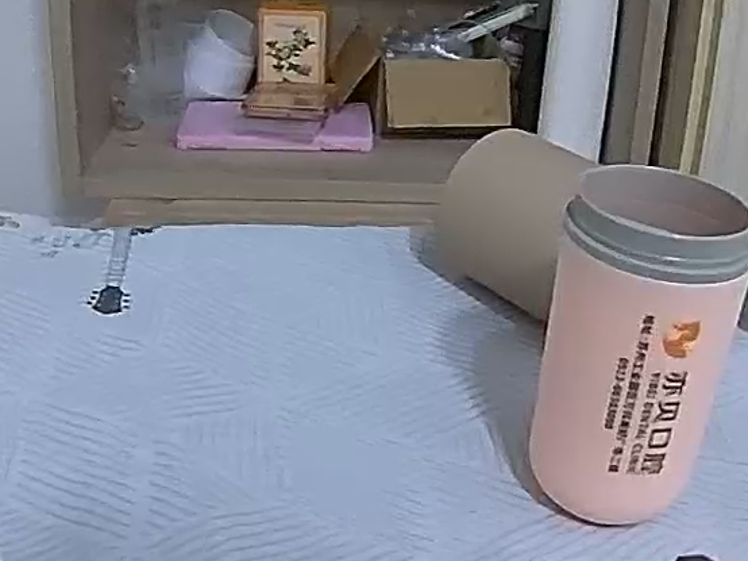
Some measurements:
Q: Turning the camera which way, right or left, would succeed in moving the brown cardboard roll toward the centre of the frame?
A: right
Q: At a constant speed, which of the pink cup or the brown cardboard roll would the camera reach sooner if heading straight for it?
A: the pink cup
Q: Suppose both were swapped for identical balls at the same spots. Which ball would appear tinier, the pink cup or the brown cardboard roll?
A: the brown cardboard roll
Q: A card covers exactly one half of the image, left or right. Which half must it be if the brown cardboard roll is showing?
A: left
Q: Were the pink cup exchanged with an item placed at the very middle of the picture, in which direction, right or left, would the item be carried?
A: right
Q: Would the pink cup mostly fit inside a crop of the image's right half?
A: yes
